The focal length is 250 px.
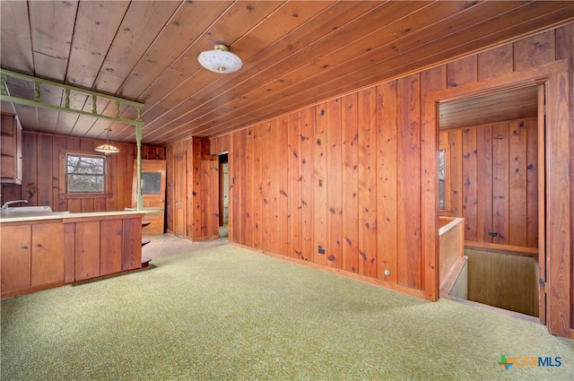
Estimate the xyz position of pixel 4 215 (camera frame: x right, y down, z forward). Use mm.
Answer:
(-3219, 286, 2789)

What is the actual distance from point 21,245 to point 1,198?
355cm

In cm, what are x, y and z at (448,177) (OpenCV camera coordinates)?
(324, -25, 491)

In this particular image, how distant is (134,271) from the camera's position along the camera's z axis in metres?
3.32

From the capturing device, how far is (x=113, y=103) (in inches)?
136

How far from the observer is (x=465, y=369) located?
1.50 meters

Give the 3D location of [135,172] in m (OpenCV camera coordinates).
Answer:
(-3.98, -0.47, 6.45)

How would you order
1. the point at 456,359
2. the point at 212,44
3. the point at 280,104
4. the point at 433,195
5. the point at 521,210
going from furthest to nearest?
the point at 521,210, the point at 280,104, the point at 433,195, the point at 212,44, the point at 456,359

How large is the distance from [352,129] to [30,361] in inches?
134

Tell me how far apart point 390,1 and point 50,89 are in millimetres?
3795

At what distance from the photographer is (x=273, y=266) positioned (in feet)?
11.8

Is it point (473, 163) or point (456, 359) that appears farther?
point (473, 163)

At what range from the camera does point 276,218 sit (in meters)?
4.14

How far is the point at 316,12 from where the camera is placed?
166 cm

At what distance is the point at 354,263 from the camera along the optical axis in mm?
3072

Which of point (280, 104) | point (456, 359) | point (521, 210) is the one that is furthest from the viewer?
point (521, 210)

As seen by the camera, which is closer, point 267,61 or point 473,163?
point 267,61

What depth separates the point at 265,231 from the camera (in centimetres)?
433

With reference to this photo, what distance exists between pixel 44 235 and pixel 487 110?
20.0 ft

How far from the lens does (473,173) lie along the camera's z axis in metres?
4.61

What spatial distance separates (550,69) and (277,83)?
7.66 ft

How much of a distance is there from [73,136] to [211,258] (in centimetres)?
470

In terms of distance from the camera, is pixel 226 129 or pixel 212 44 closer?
pixel 212 44
